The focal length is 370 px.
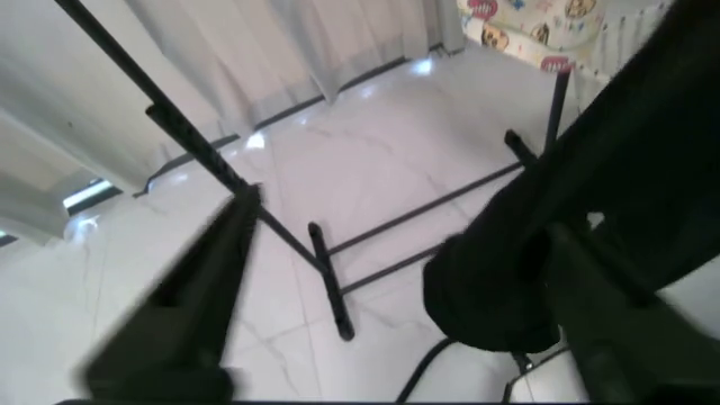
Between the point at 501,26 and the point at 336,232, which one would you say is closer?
the point at 501,26

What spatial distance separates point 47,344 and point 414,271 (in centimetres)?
136.1

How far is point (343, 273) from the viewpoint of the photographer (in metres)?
1.14

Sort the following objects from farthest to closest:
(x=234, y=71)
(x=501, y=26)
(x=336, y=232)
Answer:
(x=234, y=71) → (x=336, y=232) → (x=501, y=26)

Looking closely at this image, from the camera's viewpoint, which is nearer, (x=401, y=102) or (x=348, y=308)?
(x=348, y=308)

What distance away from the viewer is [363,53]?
1.50 m

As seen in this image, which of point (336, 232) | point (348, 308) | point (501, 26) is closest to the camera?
point (501, 26)

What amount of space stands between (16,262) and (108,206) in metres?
0.47

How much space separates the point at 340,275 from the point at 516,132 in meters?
0.76

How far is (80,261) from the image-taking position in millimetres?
1483

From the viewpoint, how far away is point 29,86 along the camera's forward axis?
46.71 inches

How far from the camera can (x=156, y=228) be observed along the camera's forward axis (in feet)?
4.79

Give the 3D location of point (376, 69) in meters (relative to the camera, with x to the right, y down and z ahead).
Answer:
(0.071, -0.580, 1.539)

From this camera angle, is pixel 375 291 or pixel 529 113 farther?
pixel 529 113

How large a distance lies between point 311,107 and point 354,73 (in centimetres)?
23.5

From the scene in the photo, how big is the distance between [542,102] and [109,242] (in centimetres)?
176.8

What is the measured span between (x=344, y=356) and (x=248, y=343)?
1.033ft

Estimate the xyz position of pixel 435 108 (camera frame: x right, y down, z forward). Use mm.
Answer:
(291, -370, 1383)

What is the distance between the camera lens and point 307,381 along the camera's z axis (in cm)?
100.6

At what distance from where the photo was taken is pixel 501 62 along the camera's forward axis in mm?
1394

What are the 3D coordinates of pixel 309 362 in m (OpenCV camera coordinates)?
(-0.141, 0.447, 1.031)

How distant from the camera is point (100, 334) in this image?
126.7cm

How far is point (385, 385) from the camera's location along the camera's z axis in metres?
0.95
